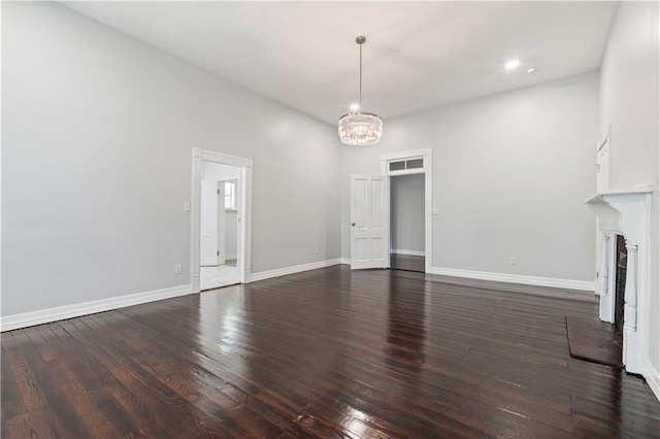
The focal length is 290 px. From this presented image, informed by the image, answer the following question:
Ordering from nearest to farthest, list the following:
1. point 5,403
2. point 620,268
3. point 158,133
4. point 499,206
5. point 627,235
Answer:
1. point 5,403
2. point 627,235
3. point 620,268
4. point 158,133
5. point 499,206

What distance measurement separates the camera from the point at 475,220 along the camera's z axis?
5406 millimetres

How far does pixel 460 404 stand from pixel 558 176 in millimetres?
4469

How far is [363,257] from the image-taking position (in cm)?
638

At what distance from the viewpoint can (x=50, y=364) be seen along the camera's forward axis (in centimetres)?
221

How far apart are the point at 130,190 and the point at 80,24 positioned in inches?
74.0

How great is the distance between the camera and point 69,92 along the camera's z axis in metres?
3.20

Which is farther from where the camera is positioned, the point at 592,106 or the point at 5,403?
the point at 592,106

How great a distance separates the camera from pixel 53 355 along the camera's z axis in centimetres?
236

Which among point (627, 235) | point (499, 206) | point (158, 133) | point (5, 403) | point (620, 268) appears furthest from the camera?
point (499, 206)

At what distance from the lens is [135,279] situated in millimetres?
3721

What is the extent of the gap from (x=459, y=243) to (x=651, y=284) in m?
3.57

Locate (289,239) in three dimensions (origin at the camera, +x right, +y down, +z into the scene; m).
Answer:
(-0.82, 0.40, 5.88)

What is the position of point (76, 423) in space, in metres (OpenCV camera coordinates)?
(-1.36, 1.09, 1.58)

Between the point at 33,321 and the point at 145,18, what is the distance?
11.3 ft

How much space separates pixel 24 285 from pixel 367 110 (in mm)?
5643

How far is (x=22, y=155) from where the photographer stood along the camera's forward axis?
2.90 meters

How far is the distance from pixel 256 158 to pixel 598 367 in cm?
501

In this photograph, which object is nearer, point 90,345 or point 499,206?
point 90,345

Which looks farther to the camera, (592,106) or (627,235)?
(592,106)

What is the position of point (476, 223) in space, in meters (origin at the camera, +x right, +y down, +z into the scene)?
(2.70, 0.07, 5.39)

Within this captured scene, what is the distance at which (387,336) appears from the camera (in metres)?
2.75

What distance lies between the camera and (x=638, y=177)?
7.60 ft
